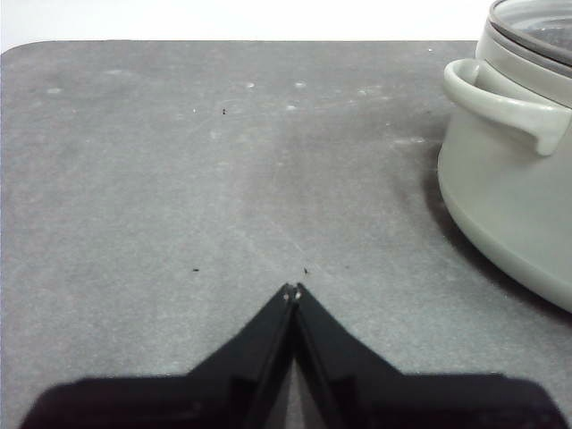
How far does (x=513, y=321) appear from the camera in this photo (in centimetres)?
23.8

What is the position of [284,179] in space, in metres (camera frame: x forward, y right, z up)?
(0.351, -0.007, 0.031)

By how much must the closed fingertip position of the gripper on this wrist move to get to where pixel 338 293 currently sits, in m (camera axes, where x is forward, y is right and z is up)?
(0.119, 0.028, -0.022)

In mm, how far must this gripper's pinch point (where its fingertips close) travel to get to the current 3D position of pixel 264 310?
25

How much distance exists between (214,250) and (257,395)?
21.1 cm

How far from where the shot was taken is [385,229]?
0.30 metres

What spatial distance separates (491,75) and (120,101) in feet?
1.31

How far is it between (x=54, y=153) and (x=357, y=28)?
0.52m

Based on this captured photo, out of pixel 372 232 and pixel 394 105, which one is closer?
pixel 372 232

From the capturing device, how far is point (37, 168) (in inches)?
14.00

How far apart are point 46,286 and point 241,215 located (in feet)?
0.44

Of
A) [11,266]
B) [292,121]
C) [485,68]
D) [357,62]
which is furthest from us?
[357,62]

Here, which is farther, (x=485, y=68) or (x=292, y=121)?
(x=292, y=121)

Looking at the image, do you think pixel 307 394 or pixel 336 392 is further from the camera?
pixel 307 394

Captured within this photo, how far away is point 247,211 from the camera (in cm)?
31.5

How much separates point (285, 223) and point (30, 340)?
6.75 inches

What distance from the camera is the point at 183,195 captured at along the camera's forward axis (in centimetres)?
32.9

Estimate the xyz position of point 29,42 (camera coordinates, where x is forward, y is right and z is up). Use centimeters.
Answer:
(66.2, -42.9, 28.2)

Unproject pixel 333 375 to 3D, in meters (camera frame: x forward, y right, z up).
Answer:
(0.076, 0.008, -0.030)

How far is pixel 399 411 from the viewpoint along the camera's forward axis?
0.170 feet

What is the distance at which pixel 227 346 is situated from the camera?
0.295ft

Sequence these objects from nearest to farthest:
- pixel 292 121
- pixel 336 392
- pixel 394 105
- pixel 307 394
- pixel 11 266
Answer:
pixel 336 392, pixel 307 394, pixel 11 266, pixel 292 121, pixel 394 105

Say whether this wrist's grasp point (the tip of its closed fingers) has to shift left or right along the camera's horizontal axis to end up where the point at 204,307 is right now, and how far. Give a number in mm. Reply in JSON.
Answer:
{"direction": "left", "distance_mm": 52}

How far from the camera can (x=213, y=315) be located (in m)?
0.24

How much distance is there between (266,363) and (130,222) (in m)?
0.25

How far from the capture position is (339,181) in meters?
0.35

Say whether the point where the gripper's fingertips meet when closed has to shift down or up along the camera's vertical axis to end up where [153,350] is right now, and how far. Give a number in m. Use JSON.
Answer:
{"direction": "down", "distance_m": 0.046}
